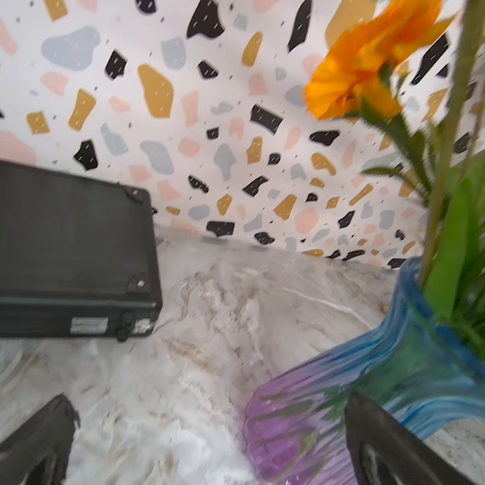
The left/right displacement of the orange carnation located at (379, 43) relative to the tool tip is 3 in to the right.
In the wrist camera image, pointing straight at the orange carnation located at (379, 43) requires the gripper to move up.
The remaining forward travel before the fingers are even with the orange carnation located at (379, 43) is 4 in.
